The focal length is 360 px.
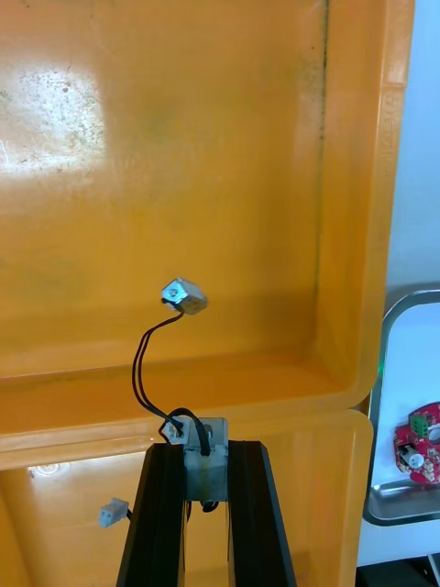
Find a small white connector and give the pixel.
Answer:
(113,513)

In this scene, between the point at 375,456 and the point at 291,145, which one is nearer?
the point at 291,145

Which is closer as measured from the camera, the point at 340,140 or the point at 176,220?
the point at 340,140

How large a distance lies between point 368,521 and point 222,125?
40.1 cm

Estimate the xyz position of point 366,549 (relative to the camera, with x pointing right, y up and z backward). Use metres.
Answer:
(0.181, -0.311, -0.417)

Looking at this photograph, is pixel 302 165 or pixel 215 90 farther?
pixel 302 165

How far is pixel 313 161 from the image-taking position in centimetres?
27.2

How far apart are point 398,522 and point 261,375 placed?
0.244 metres

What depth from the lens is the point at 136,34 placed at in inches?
9.21

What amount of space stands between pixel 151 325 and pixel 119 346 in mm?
33

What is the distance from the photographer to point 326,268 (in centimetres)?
28.7

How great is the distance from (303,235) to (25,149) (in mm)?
214

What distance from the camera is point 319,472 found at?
0.350 meters

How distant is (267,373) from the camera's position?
0.950 ft

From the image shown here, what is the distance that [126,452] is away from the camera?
0.843ft

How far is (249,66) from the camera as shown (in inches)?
9.75

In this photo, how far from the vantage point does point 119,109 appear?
9.70 inches

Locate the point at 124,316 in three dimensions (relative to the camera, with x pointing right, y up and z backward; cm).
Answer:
(-7.1, -2.6, -29.4)

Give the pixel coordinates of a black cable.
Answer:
(140,368)
